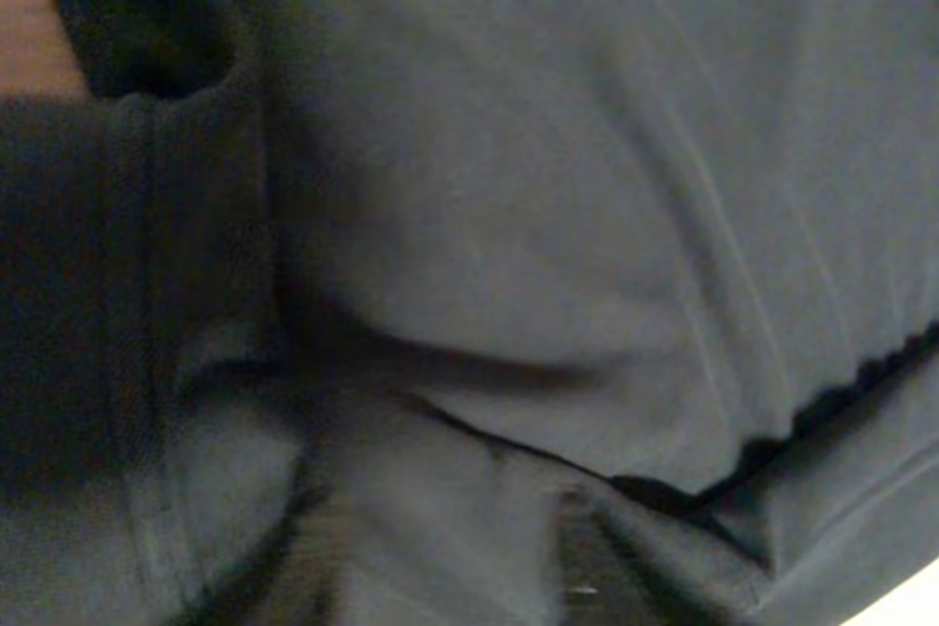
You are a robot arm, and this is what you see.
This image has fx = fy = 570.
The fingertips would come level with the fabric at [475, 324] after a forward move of 8.3 centimeters.
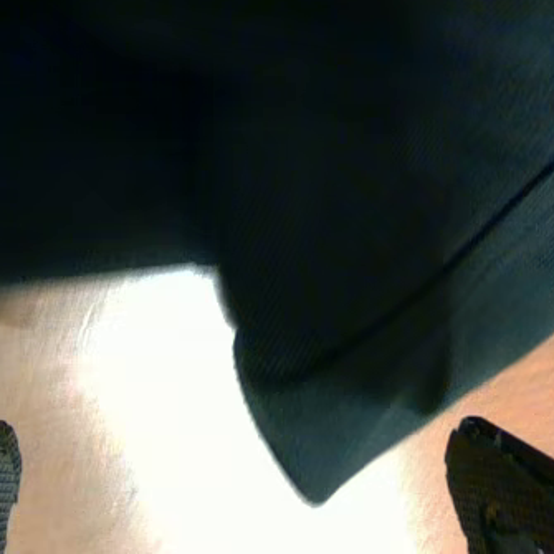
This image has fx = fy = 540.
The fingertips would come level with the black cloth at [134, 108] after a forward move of 3.7 centimeters.
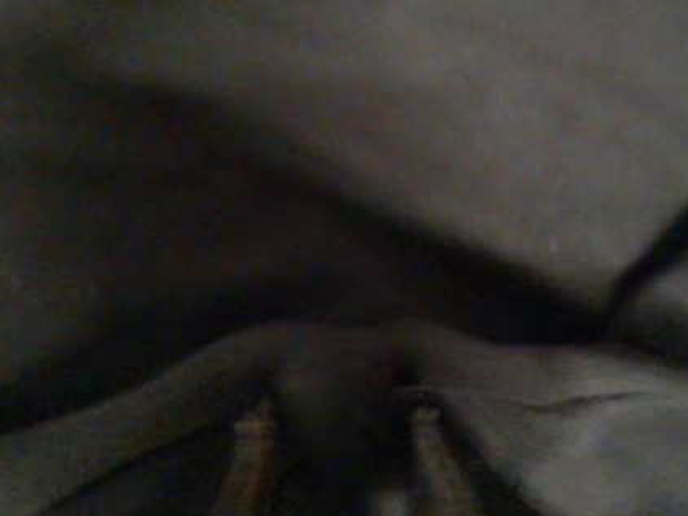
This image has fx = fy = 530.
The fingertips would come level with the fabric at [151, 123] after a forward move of 8.8 centimeters.
